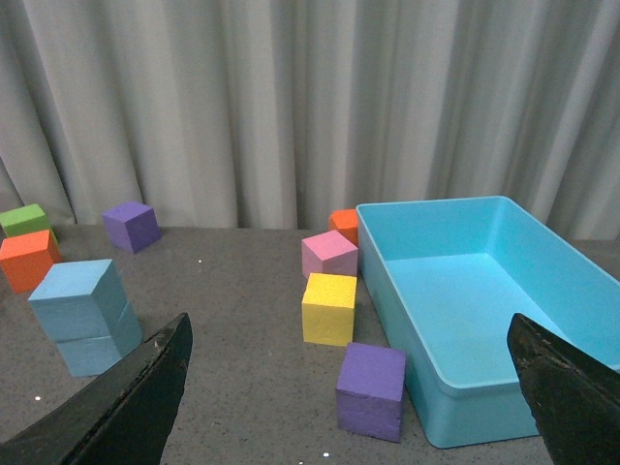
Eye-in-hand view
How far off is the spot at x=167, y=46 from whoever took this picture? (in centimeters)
Approx. 55.4 centimeters
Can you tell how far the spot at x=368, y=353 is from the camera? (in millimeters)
Approx. 373 millimeters
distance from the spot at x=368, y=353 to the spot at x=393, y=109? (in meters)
Approx. 0.457 meters
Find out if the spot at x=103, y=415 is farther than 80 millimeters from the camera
No
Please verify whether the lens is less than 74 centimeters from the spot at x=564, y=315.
Yes
